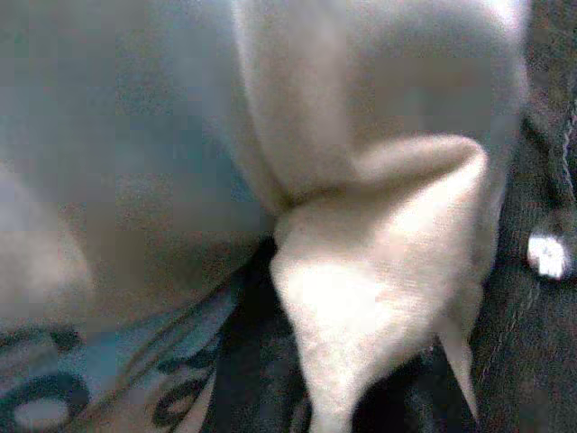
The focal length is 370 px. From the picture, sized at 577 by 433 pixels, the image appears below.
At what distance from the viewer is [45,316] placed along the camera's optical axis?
0.061 m

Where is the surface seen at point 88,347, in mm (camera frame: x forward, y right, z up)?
(66, -36, -24)

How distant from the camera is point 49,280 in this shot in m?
0.058

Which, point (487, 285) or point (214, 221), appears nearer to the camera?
point (214, 221)

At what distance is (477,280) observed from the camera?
8.5 centimetres

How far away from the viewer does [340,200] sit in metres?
0.060

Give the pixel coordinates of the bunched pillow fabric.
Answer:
[361,271]

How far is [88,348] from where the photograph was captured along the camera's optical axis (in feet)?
0.215

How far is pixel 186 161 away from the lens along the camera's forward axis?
5.6cm

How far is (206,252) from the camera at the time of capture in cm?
6.7

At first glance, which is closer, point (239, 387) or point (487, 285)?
point (239, 387)

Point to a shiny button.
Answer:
(547, 255)

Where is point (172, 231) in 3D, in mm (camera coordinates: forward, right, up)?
(61, -19, -3)

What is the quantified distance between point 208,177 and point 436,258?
0.037m

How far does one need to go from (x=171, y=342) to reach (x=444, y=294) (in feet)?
0.167

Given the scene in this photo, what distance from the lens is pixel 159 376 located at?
0.235 ft

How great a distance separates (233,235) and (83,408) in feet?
0.133

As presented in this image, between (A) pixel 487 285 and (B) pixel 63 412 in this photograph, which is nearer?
(B) pixel 63 412
